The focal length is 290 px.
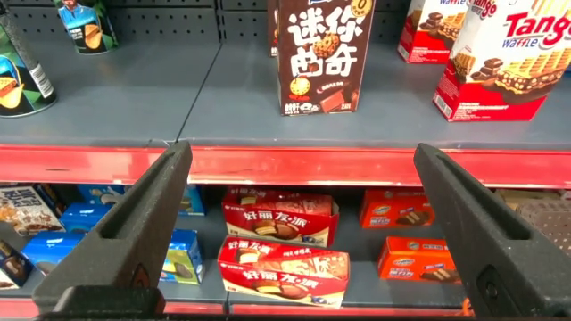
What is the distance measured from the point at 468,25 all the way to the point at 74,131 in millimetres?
433

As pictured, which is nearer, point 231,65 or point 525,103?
point 525,103

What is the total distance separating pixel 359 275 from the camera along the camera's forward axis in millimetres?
601

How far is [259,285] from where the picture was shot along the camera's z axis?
547mm

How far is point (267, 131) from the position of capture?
310 millimetres

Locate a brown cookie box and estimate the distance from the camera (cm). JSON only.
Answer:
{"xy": [322, 53], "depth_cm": 28.9}

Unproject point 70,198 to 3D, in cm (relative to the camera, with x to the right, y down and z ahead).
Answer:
(-49.6, 8.9, 66.1)

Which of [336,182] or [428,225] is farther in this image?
[428,225]

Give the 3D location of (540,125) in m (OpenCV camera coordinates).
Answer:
(0.285, -0.039, 0.317)

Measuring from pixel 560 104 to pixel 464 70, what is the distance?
0.539 feet

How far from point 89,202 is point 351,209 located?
0.610 m

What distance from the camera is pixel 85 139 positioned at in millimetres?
307

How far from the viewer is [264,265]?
51.6cm

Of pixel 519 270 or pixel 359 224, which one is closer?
pixel 519 270

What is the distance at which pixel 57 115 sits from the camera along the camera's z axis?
1.110ft

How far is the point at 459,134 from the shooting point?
30.4cm

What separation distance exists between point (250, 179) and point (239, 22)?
0.335 meters

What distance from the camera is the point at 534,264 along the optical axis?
69 mm
